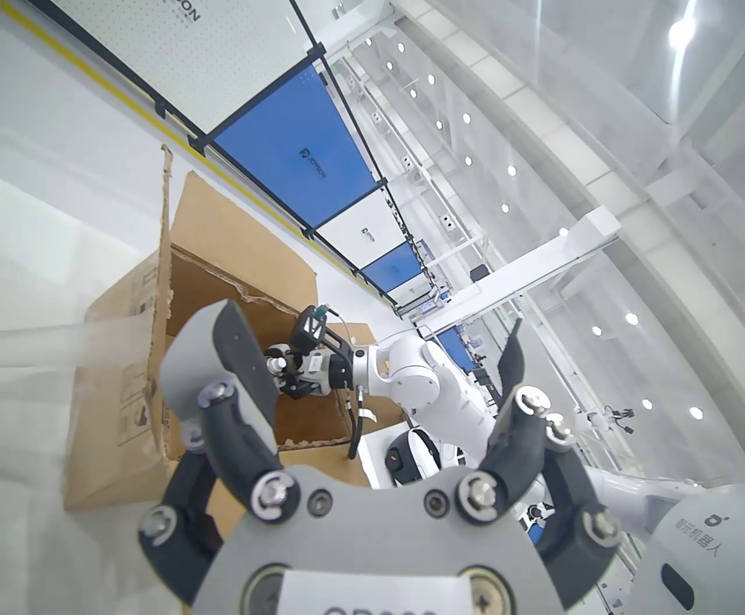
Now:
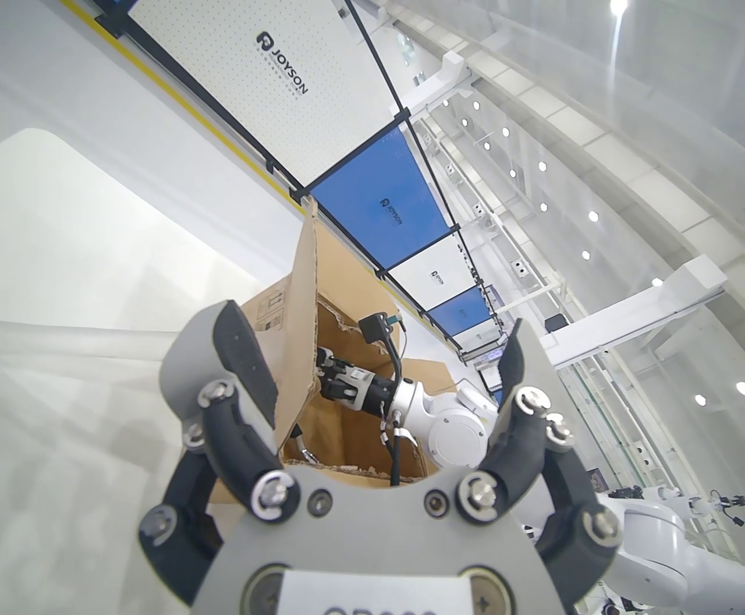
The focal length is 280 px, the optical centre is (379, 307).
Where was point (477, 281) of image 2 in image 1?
[407, 236]
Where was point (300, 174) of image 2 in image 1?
[199, 118]
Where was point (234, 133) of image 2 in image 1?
[110, 68]
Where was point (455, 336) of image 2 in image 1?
[389, 292]
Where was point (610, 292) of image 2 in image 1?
[524, 241]
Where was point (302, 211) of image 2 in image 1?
[208, 163]
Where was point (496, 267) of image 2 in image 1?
[426, 221]
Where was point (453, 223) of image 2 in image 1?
[380, 177]
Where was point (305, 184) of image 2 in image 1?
[207, 130]
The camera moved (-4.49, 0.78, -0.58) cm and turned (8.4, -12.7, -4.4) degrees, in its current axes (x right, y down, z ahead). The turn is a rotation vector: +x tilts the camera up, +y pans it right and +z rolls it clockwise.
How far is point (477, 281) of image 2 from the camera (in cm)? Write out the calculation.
In image 1: (407, 236)
Lens distortion: small
With the camera's turn undone = (407, 236) rotated by (-8.4, 12.7, 4.4) degrees = (475, 281)
Disparity in x = 475 - 477 = -2 px, too small to triangulate
Depth by eye ~ 402.4 cm
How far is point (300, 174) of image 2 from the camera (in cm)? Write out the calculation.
In image 1: (199, 118)
Lens distortion: too large to triangulate
Depth by eye ~ 227.0 cm
